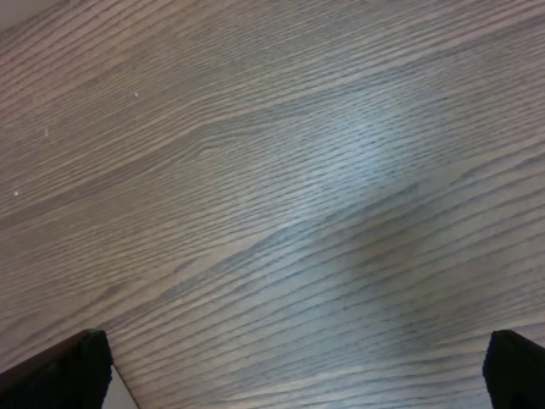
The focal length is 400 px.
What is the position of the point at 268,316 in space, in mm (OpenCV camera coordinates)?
(-2, 91, 320)

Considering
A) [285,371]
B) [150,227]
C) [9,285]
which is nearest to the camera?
[285,371]

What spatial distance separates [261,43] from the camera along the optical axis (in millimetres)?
317

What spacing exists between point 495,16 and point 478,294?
20.2 cm

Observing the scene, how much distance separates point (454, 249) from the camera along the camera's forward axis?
286mm

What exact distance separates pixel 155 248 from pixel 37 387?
0.276 meters

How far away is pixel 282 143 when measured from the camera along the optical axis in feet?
1.033

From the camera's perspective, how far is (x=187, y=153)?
0.334m

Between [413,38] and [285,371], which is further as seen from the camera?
[285,371]

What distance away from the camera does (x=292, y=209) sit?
0.314 meters

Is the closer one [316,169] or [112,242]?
[316,169]

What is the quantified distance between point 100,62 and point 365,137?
23.8 cm

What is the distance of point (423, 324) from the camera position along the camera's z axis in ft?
0.957

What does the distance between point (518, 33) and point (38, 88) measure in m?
0.399

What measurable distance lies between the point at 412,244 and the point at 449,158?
70mm

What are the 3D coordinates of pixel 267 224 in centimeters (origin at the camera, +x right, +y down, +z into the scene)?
(-0.3, 1.6, 31.9)

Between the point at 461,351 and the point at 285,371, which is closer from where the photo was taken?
the point at 461,351

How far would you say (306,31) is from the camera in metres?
0.309

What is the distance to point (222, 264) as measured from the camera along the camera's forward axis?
0.328m

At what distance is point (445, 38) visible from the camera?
28.5 centimetres

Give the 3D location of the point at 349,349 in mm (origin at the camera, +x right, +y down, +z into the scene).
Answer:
(60, 113, 305)

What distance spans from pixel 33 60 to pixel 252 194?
0.786 feet

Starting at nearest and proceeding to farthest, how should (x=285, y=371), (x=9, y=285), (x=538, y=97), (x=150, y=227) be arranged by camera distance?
(x=538, y=97) < (x=285, y=371) < (x=150, y=227) < (x=9, y=285)
